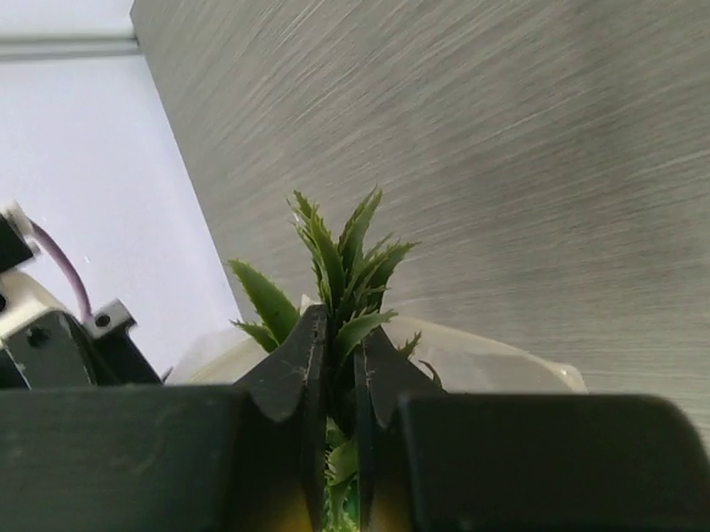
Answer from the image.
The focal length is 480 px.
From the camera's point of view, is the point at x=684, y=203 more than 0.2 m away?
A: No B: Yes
B

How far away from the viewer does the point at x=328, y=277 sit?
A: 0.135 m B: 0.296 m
A

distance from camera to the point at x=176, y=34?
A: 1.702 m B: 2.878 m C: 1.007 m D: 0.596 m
D

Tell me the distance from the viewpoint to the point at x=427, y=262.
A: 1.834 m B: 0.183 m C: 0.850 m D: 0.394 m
D

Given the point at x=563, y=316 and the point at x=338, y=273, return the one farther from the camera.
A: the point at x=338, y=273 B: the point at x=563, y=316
B

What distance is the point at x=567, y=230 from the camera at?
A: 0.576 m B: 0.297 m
B

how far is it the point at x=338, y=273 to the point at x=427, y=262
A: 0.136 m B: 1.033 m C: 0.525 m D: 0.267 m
D

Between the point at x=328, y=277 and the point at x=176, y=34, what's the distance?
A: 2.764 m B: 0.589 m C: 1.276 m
B

